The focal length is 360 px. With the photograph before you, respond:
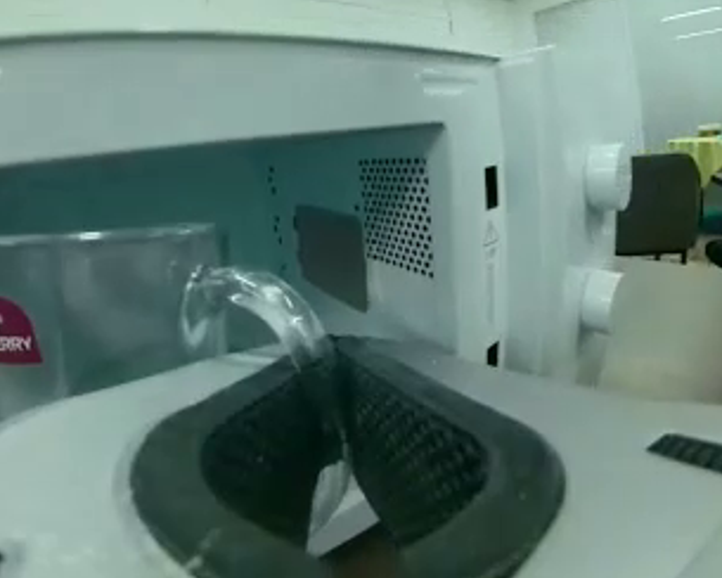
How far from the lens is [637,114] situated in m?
2.880

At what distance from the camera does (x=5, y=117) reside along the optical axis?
61 mm

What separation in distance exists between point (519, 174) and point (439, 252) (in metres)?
0.058

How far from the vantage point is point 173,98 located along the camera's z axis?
0.278 feet

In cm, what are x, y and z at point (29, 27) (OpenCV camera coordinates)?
(-193.1, -132.9, 116.1)

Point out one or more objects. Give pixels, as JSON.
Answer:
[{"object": "clear glass cup", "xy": [79, 316]}]

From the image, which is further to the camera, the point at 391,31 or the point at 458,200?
the point at 391,31

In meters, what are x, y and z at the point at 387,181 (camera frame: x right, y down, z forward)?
(0.016, -0.061, 0.200)

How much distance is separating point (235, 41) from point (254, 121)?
2.7 centimetres

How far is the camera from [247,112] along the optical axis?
0.099 m

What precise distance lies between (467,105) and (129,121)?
146 mm

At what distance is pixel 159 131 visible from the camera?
86 millimetres

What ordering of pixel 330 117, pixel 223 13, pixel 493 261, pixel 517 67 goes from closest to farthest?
pixel 330 117 < pixel 517 67 < pixel 493 261 < pixel 223 13

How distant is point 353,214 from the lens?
0.241 m

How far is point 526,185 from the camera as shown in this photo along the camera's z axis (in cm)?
17.1

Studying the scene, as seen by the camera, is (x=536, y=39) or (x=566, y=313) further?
(x=536, y=39)

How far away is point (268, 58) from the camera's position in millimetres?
96

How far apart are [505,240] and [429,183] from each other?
0.053m
